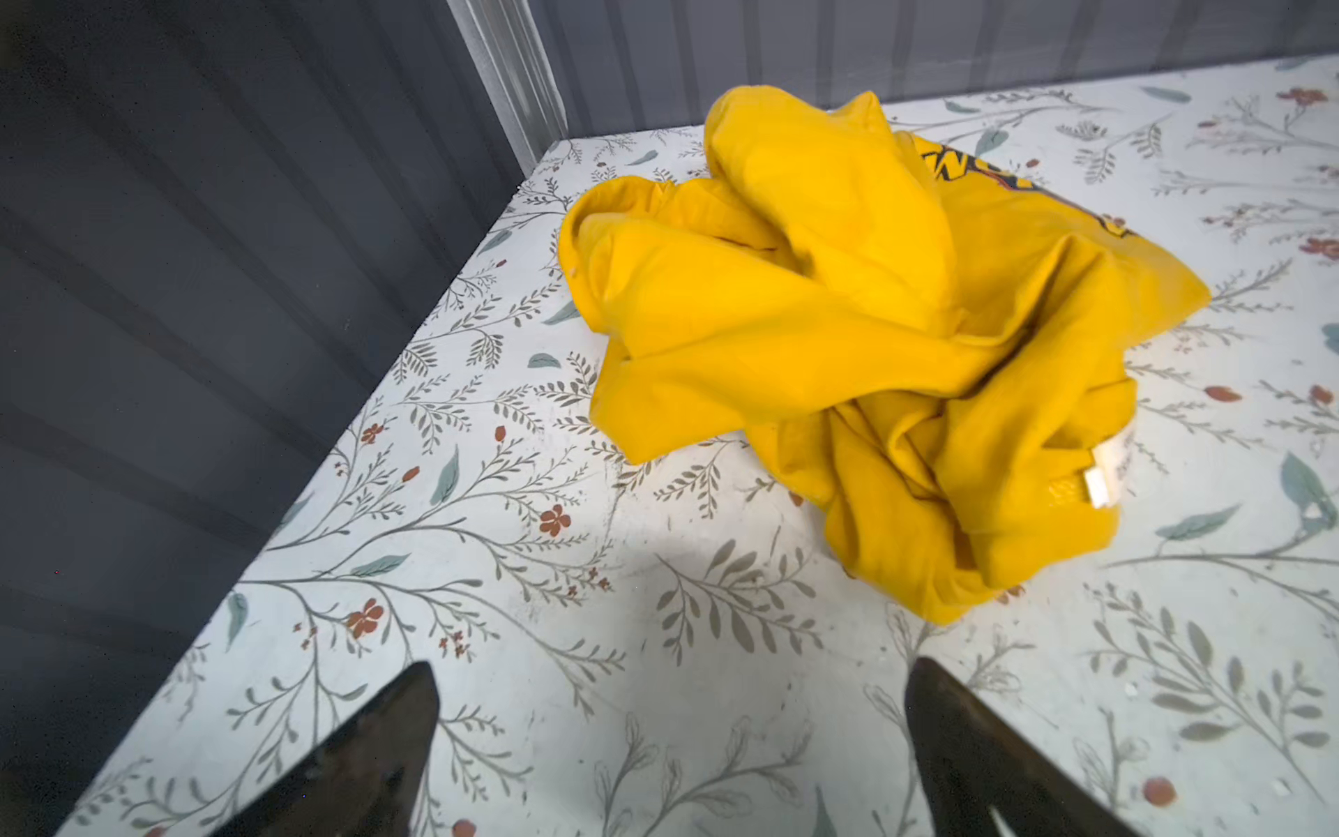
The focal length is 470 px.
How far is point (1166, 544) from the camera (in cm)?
15.5
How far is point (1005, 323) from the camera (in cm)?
14.0
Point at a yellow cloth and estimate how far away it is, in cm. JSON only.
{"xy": [862, 300], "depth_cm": 15.1}
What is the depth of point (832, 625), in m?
0.16
